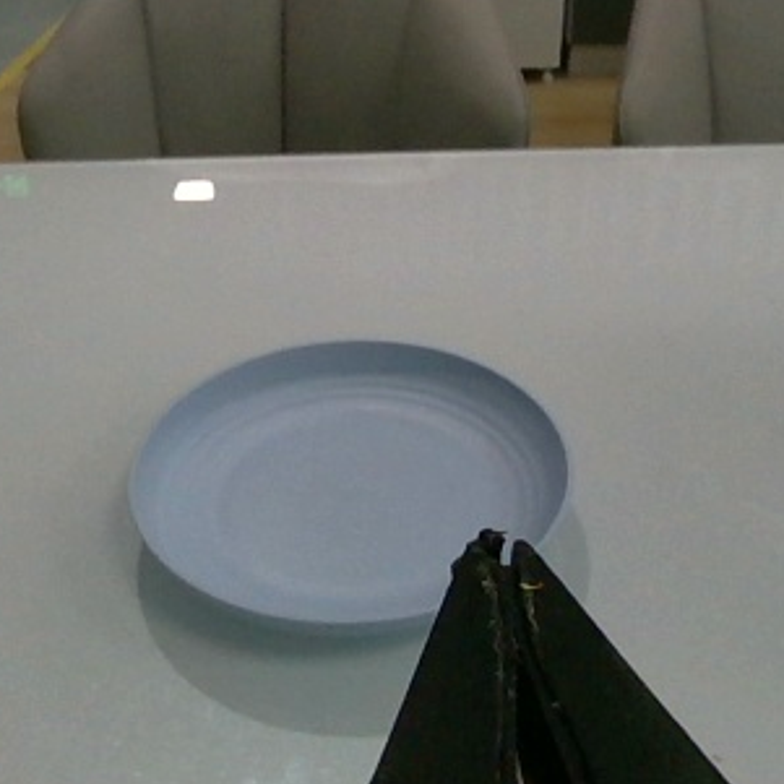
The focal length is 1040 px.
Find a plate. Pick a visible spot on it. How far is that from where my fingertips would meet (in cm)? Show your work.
Where the fingertips would meet: pixel (470, 538), depth ~ 10.2 cm
Plate: pixel (316, 485), depth ~ 49.2 cm
Ahead = object depth - fingertip depth = 49.2 - 10.2 = 39.0 cm
Right of the fingertips ~ -3.9 cm
Down from the fingertips ~ 5.7 cm
Straight-line distance = sqrt(ahead**2 + right**2 + down**2) = sqrt(39.0**2 + (-3.9)**2 + 5.7**2) = 39.6 cm
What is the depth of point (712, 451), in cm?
51.1
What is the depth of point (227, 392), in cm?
52.5
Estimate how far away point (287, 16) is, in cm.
102.1
